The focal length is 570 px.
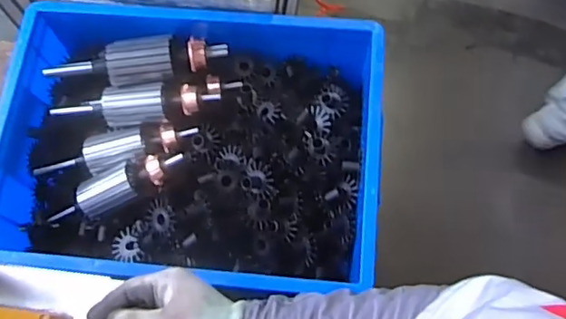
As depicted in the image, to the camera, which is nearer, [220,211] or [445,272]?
[220,211]

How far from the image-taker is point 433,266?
1409mm

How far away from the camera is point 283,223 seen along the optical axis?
2.380 ft

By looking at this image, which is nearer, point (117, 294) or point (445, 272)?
point (117, 294)

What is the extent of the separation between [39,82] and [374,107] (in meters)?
0.458

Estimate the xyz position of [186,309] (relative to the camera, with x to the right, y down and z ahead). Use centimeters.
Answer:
(-8.3, 12.9, 49.2)

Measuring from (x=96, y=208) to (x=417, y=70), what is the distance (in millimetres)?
967

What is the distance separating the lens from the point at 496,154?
136.4cm

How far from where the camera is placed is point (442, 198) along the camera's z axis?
142.7cm

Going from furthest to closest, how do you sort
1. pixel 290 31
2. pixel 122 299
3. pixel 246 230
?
pixel 290 31, pixel 246 230, pixel 122 299

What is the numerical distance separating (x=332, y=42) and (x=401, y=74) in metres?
0.677

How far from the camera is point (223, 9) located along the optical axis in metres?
0.755

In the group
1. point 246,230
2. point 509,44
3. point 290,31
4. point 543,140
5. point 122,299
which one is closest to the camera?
point 122,299

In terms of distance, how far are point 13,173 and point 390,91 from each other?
985 millimetres

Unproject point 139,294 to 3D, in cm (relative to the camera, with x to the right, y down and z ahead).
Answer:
(-12.8, 12.0, 51.2)

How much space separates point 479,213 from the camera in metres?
1.378

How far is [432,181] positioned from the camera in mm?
1444

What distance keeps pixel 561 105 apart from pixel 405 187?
42.2 cm

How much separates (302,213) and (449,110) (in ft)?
2.698

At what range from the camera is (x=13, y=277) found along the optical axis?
64.3 cm

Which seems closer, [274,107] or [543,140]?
[274,107]

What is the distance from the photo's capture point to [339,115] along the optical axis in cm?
77.3

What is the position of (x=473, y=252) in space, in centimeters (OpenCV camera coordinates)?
(45.6, 22.2, 137.0)
